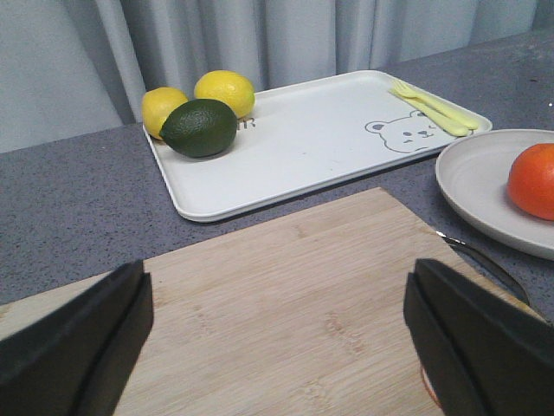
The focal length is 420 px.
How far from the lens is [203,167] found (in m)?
0.479

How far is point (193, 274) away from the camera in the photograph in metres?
0.319

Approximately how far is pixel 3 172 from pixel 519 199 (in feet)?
1.797

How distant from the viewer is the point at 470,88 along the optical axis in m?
0.629

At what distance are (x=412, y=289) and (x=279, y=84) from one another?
63.0 centimetres

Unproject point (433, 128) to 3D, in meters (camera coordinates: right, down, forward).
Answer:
(0.190, -0.073, 0.521)

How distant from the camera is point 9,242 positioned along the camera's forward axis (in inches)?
15.52

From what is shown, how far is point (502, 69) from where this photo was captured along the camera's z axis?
68.6cm

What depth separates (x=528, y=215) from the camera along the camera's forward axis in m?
0.372

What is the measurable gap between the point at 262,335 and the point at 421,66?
0.605 meters

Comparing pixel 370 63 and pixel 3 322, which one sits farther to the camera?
pixel 370 63

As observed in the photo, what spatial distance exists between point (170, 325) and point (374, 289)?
0.456 ft

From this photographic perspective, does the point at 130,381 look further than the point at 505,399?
Yes

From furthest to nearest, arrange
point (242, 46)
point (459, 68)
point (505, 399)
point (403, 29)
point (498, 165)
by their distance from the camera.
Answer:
point (403, 29)
point (459, 68)
point (242, 46)
point (498, 165)
point (505, 399)

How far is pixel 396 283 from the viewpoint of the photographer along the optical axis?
0.297m

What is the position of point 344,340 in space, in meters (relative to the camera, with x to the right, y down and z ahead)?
(0.041, 0.093, 0.263)

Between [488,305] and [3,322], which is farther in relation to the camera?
[3,322]

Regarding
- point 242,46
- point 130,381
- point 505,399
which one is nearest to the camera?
point 505,399

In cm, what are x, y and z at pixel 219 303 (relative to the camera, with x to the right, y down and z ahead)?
(-4.0, 7.9, 29.3)

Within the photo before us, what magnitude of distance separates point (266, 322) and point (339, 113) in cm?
36.8

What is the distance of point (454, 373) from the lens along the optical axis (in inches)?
3.53

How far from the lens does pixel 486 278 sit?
0.297 m

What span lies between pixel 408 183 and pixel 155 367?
29.3 centimetres
